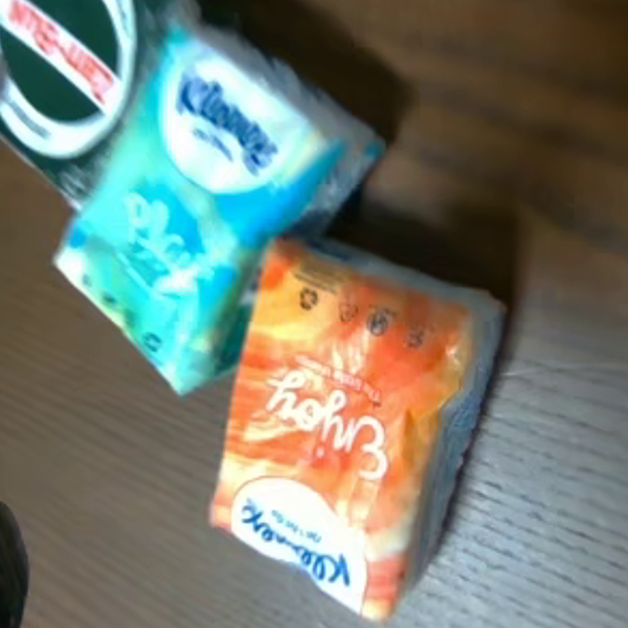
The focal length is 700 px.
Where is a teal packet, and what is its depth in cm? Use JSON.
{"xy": [238, 159], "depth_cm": 15.1}
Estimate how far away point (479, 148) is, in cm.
15.9
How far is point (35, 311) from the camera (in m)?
0.226
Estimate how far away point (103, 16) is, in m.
0.172
